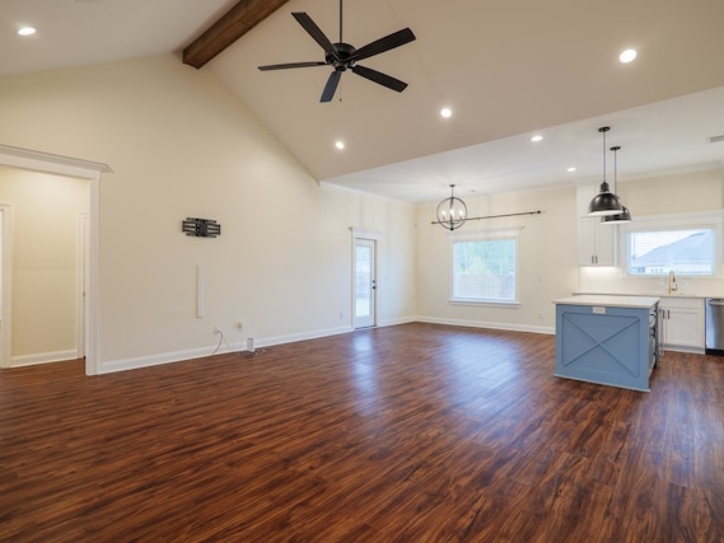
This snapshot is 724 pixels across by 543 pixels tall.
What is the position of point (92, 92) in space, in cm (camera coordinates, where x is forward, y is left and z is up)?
(492, 333, 221)

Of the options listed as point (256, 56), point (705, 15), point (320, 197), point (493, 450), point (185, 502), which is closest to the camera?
point (185, 502)

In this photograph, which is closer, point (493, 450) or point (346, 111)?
point (493, 450)

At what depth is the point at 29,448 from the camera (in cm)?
302

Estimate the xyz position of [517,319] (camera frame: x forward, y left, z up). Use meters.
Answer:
(8.64, -3.28, -1.02)

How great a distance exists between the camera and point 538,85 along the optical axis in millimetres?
4647

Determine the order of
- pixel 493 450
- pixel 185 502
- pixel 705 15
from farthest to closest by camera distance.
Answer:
1. pixel 705 15
2. pixel 493 450
3. pixel 185 502

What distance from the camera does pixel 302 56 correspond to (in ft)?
17.7

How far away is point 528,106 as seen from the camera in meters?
4.91

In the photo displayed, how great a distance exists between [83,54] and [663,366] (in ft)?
27.2

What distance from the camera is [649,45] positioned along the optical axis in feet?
12.9

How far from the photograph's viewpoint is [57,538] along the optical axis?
208cm

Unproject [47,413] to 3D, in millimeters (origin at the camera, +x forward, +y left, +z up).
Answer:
(3701, 2919, -1323)

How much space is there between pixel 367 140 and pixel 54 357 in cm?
565

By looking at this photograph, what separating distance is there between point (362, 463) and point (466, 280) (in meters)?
7.23

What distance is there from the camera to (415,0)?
431 centimetres

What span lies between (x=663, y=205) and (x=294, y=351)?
6738 millimetres

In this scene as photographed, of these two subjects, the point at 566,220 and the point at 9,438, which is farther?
the point at 566,220

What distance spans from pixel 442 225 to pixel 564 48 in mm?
5728

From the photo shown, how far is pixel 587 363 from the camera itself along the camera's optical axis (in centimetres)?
483

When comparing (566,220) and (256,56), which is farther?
(566,220)

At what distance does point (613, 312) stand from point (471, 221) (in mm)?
5038

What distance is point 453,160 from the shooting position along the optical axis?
652cm
